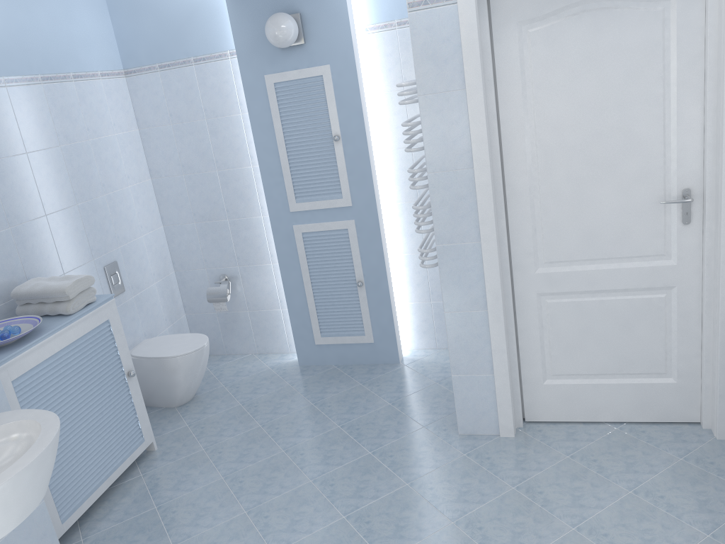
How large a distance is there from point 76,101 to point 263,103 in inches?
42.2

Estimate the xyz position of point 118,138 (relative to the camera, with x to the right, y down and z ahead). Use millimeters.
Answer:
(-1543, -844, 3972)

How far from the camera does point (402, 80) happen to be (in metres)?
3.65

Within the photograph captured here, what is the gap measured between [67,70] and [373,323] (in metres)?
2.33

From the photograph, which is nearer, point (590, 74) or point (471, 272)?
point (590, 74)

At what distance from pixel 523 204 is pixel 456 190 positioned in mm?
320

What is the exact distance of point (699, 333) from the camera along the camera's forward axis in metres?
2.82

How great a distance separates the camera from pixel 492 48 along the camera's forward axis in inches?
105

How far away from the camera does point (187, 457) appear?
11.0 ft

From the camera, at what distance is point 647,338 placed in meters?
2.89

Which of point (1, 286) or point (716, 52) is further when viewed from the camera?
point (1, 286)

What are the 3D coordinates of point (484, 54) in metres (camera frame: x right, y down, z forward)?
(0.51, -0.91, 2.62)

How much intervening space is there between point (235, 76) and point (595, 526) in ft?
10.3

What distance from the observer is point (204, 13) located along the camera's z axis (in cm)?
381

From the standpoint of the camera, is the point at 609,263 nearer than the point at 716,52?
No

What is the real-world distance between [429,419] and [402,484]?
1.80 ft

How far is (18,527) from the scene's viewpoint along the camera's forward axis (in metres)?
2.45

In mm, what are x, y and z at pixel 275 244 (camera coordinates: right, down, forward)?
(-554, -177, 3978)

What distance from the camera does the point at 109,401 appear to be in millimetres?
3149

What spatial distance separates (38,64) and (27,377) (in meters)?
1.75

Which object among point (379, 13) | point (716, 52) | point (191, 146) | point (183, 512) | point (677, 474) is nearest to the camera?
point (716, 52)

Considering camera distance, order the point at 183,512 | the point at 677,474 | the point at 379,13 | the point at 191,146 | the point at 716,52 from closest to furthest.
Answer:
the point at 716,52 → the point at 677,474 → the point at 183,512 → the point at 379,13 → the point at 191,146

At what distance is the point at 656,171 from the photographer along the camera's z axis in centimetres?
265
